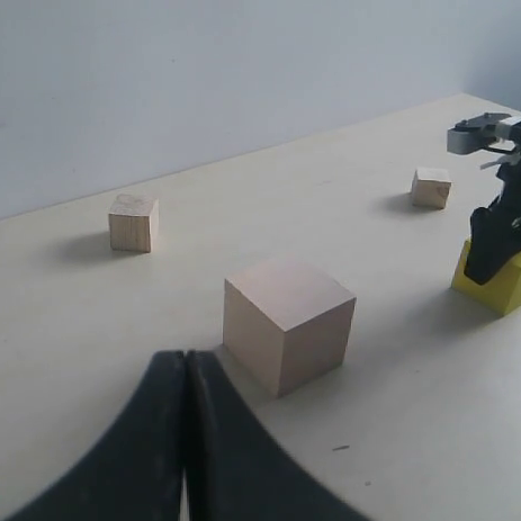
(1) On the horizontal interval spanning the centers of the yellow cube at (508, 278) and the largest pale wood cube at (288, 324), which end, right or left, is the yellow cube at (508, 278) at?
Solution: right
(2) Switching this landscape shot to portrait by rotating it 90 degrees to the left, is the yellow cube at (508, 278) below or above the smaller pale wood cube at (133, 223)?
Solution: above
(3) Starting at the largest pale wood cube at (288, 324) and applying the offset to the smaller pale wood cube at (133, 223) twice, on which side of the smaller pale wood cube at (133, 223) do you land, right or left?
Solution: left
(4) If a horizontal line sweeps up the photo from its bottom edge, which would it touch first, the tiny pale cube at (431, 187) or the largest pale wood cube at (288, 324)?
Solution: the largest pale wood cube
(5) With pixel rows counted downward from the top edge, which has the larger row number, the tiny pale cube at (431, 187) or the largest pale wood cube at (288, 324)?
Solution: the largest pale wood cube
